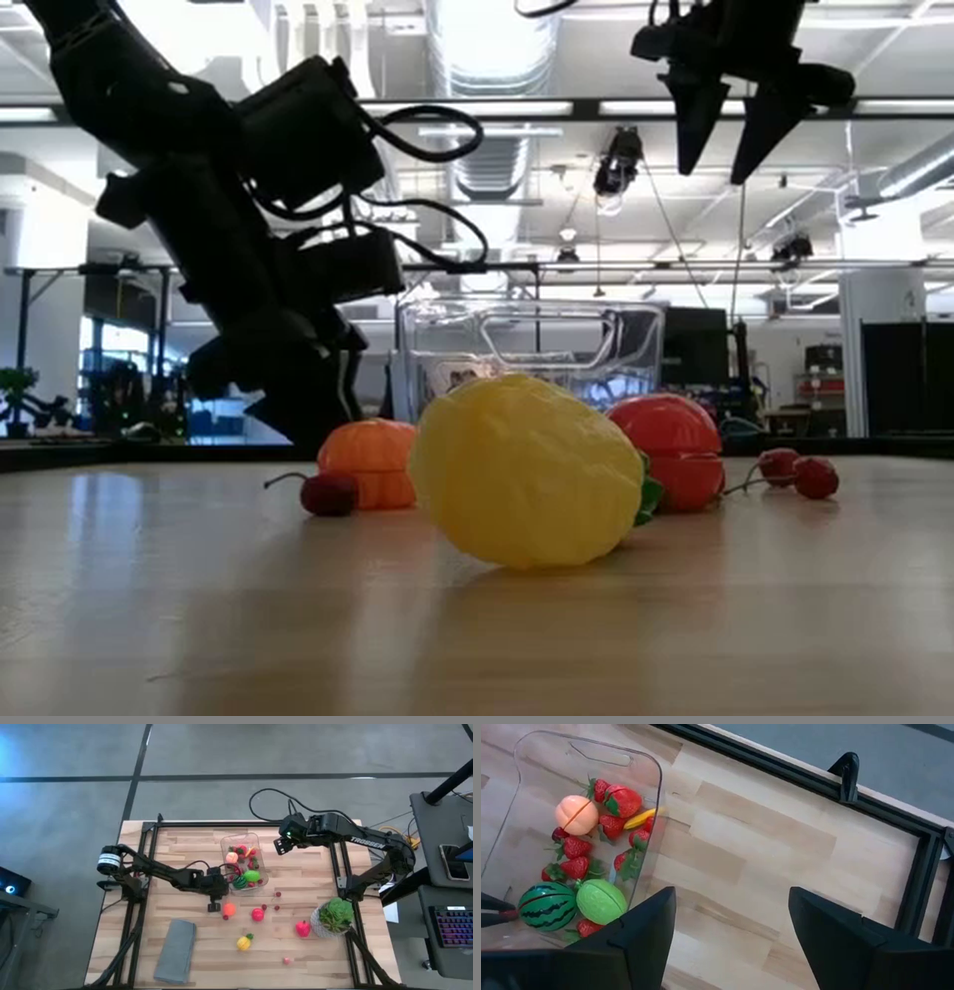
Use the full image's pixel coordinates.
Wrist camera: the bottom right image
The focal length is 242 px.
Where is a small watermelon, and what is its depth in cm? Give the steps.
Location: (547, 907)
Edge pixels: (547, 882), (547, 931)
Size in pixels = 931 - 882 = 49 px
Physical size ≈ 5.9 cm
Depth = focal length * physical size / size in pixels = 242 * 5.9 / 49 = 29.1 cm
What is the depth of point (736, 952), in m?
0.331
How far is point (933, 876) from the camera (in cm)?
33.3
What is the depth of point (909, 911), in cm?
32.7
